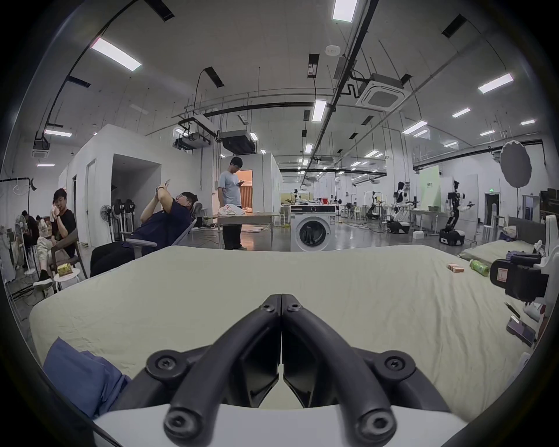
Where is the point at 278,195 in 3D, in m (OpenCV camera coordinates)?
(-0.082, -1.336, 7.831)

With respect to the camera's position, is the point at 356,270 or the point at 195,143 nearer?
the point at 356,270

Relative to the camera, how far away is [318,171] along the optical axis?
7.783 meters

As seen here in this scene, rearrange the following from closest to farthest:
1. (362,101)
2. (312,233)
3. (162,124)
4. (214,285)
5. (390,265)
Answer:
(214,285), (390,265), (312,233), (362,101), (162,124)

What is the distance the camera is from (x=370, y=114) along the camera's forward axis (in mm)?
6012

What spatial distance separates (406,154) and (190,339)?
842.2 centimetres

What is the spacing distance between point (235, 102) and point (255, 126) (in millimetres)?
2776

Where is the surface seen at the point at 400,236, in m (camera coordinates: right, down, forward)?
(3.366, 0.345, 3.827)

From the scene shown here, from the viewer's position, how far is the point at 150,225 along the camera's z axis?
112.6 centimetres

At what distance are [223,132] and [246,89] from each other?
1.880 meters

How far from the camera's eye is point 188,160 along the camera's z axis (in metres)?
5.795

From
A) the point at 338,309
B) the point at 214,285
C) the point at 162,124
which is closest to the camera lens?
the point at 338,309

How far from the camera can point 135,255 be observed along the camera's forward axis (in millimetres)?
860

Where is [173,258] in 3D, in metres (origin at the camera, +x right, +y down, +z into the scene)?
(-0.631, 0.207, 0.832)

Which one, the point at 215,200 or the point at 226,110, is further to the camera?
the point at 215,200

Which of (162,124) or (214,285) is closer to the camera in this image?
(214,285)

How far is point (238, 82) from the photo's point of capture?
4.229 m

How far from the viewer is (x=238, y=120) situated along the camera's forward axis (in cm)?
703.1

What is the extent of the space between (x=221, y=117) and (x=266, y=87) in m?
2.351

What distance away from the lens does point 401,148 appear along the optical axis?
5465mm

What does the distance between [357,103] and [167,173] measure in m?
6.109

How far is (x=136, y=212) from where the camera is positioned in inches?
181.15

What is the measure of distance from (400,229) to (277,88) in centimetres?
624.1
